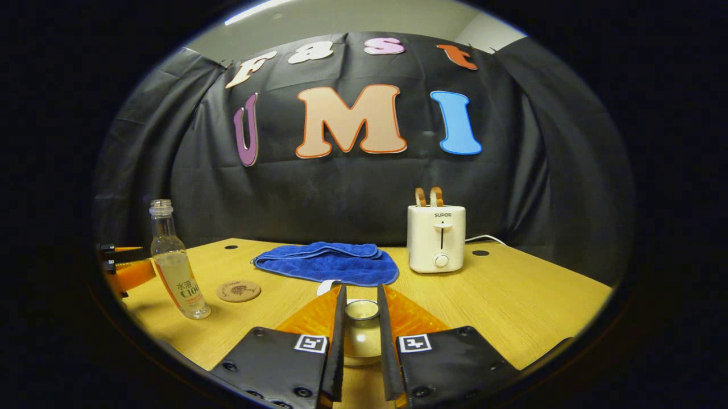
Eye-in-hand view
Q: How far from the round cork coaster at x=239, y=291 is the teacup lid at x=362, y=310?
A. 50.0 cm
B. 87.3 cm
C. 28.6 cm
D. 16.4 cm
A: C
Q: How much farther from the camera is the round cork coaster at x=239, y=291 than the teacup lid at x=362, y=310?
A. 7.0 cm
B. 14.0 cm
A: B
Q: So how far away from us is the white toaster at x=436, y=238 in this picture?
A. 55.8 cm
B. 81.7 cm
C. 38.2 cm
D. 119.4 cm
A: C
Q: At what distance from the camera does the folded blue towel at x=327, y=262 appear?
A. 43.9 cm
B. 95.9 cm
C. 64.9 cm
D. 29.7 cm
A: A
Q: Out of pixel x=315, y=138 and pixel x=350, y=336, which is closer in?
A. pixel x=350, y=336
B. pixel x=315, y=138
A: A
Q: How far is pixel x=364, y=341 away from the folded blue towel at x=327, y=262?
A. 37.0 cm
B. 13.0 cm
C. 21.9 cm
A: A
